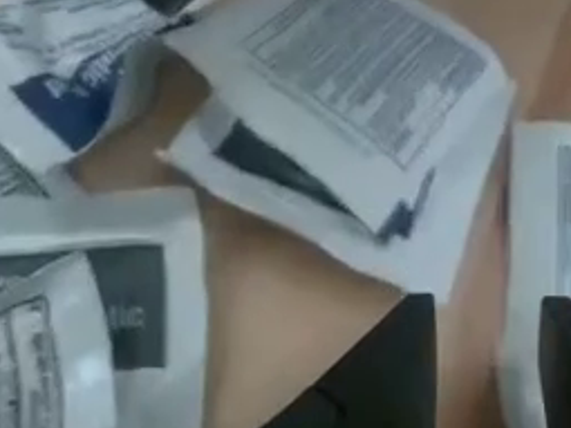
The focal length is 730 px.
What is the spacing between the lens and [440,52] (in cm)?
13.6

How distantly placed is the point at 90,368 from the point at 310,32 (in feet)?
0.219

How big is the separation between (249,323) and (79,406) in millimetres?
27

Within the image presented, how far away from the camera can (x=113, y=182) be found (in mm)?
126

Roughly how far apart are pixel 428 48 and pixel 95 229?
6.8 cm

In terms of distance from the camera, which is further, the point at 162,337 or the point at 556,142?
the point at 556,142

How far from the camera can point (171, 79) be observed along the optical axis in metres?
0.135

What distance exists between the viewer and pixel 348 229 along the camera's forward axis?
118mm

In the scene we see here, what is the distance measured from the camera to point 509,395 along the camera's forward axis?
11.5 cm

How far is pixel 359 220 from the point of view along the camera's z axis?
0.388ft

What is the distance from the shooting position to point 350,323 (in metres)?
0.120

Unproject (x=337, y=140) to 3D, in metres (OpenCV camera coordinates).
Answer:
(0.009, -0.012, 0.121)

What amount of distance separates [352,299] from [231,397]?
0.025 meters

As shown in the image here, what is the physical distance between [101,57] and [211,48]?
0.066 feet

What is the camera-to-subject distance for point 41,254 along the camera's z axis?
0.385ft

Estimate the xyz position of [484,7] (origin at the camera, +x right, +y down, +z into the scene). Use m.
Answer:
(0.043, -0.044, 0.150)

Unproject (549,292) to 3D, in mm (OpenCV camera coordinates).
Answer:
(46, 14, 121)

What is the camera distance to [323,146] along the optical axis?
0.120m
